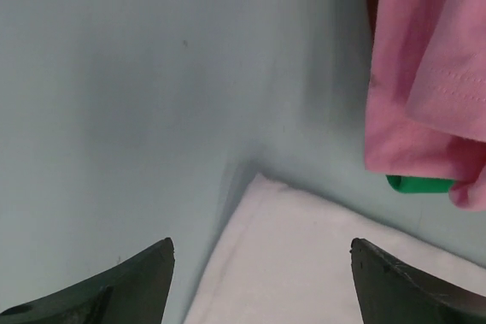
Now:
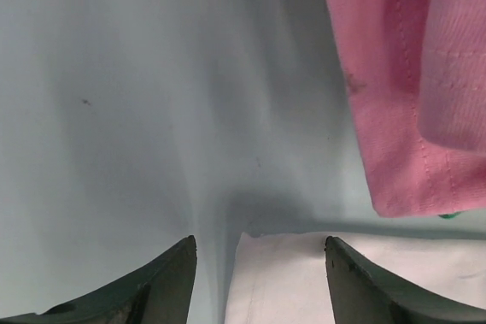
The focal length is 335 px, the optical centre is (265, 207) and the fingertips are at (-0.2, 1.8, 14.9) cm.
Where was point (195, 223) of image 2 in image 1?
[221, 165]
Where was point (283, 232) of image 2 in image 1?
[285, 183]
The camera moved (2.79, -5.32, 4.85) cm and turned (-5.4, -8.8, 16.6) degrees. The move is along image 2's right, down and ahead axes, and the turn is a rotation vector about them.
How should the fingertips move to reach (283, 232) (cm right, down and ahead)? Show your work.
Match in image 1: (285, 183)
Lens distortion: small
Without the rotation = (285, 183) rotated by (5.4, 8.8, -16.6) degrees = (325, 138)
Disparity in y = 138 - 232 = -94 px
Pixels from centre = 138 - 207 = -69 px
Depth = (focal length * move down - pixels from centre * move ahead) / disparity = (335 * (-5.32) - (-69) * 4.85) / (-94) = (-1782.2 - (-334.65)) / (-94) = -1447.55 / (-94) = 15.4 cm
Right of the camera = (x - centre x) * depth / focal length = (283 - 265) * 15.4 / 335 = 0.8 cm
Down from the camera = (y - centre y) * depth / focal length = (232 - 207) * 15.4 / 335 = 1.1 cm
Offset = (right, down, depth) - fingertips = (0.8, 1.1, 15.4) - (-0.2, 1.8, 14.9) = (1.0, -0.7, 0.5) cm
Would the fingertips close on that exact spot? maybe
